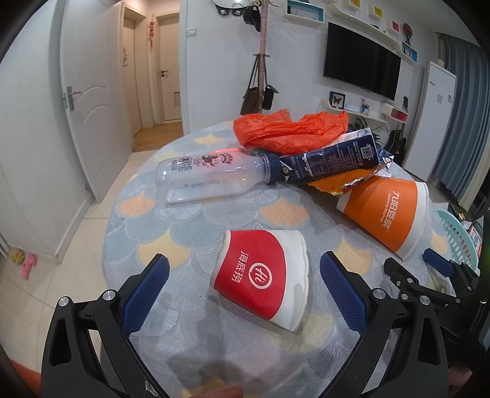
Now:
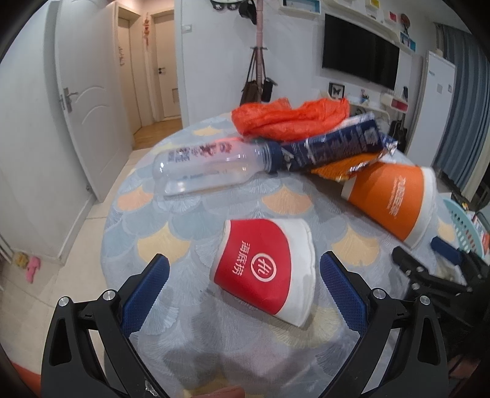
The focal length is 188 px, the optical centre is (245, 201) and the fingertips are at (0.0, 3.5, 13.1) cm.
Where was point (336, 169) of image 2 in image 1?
[332, 183]
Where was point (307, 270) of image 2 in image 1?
[300, 279]
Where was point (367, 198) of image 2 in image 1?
[362, 212]
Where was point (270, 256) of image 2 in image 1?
[267, 266]
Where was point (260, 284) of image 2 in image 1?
[257, 291]
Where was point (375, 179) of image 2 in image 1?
[370, 193]
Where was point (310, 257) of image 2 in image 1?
[304, 267]
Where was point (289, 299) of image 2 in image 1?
[283, 306]
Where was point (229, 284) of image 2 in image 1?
[227, 291]
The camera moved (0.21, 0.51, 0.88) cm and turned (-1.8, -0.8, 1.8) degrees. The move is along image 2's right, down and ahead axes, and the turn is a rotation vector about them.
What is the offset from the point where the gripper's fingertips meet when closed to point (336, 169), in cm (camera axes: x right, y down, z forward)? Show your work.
Match in image 1: (332, 183)
Lens distortion: small
Corrected for the turn = (332, 183) rotated by (1.8, 0.8, -1.8) degrees = (335, 174)
Parallax in y = 174 − 169 = 5 px, too small to triangulate
Depth by eye ≈ 18.4 cm
Right of the camera ≈ 9.9 cm
Down from the camera ≈ -3.5 cm
Offset = (right, down, depth) − fingertips = (9.9, -3.5, 18.4) − (0.0, 3.5, 13.1) = (9.9, -7.0, 5.3) cm
Between the fingers? no
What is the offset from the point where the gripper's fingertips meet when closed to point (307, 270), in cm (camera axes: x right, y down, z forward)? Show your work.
Match in image 1: (300, 279)
Lens distortion: small
Corrected for the turn = (300, 279) rotated by (1.8, 0.8, -1.8) degrees = (304, 271)
Parallax in x = 304 − 307 = -3 px, too small to triangulate
Depth by eye ≈ 12.7 cm
Right of the camera ≈ 4.6 cm
Down from the camera ≈ 5.1 cm
Offset = (right, down, depth) − fingertips = (4.6, 5.1, 12.7) − (0.0, 3.5, 13.1) = (4.6, 1.6, -0.4) cm
Between the fingers? maybe
